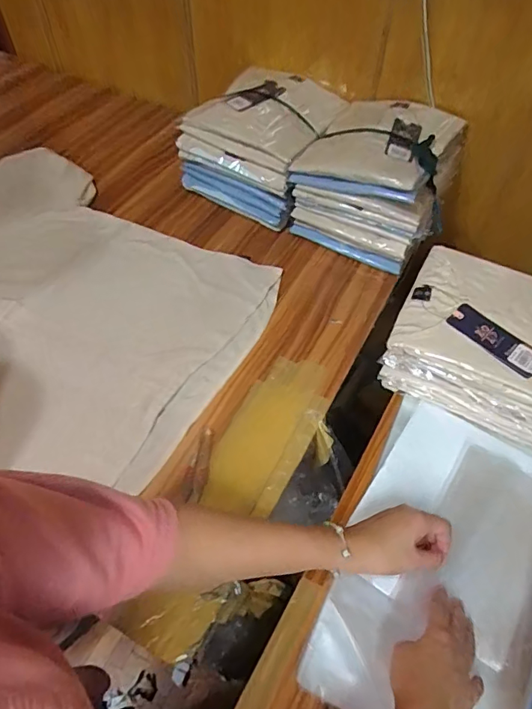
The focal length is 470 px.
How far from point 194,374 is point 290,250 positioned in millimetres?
313

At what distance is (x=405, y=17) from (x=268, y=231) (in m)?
0.424

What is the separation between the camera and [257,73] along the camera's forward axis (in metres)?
0.915

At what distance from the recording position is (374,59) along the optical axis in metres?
0.876

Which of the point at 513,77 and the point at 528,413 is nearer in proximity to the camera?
the point at 528,413

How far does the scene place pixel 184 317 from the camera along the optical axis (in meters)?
0.751

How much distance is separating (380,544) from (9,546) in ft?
1.072

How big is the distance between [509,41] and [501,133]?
131mm

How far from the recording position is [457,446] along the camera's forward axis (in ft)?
1.965

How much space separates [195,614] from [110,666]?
92.2 centimetres

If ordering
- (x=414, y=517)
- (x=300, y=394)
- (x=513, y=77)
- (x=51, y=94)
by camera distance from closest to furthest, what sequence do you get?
(x=414, y=517) < (x=300, y=394) < (x=513, y=77) < (x=51, y=94)

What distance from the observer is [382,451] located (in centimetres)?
60.3

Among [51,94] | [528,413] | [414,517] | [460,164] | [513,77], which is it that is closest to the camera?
[414,517]

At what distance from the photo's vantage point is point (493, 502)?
1.824 feet

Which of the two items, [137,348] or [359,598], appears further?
[137,348]

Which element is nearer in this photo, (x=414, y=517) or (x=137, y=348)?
(x=414, y=517)

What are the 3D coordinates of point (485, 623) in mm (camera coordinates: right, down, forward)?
(237, 290, 485)

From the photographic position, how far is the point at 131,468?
0.591 meters

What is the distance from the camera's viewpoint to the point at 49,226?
86.4 centimetres

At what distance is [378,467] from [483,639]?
0.212 m

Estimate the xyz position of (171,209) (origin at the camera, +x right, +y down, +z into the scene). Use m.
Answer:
(-0.177, -0.271, 0.898)

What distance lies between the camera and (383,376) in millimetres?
653

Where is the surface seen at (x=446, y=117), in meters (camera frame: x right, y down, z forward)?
(0.320, -0.417, 0.833)
